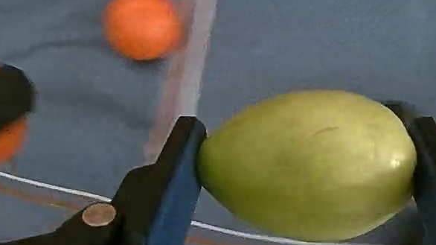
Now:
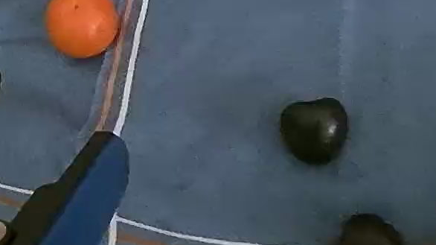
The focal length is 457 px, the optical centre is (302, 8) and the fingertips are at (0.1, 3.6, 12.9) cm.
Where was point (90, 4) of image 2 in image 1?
[152, 7]
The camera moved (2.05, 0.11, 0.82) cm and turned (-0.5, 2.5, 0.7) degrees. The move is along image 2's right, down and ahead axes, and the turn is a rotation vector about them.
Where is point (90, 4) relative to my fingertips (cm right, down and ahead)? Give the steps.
In image 1: (152, 7)
Lens distortion: too large to triangulate
Depth ≈ 20.2 cm
Right of the camera ≈ -10.2 cm
Down from the camera ≈ -0.2 cm
From the fingertips = (right, down, depth) - fingertips = (-10.2, -0.2, 20.2) - (0.1, 3.6, 12.9) = (-10.3, -3.8, 7.3) cm
Between the fingers? no
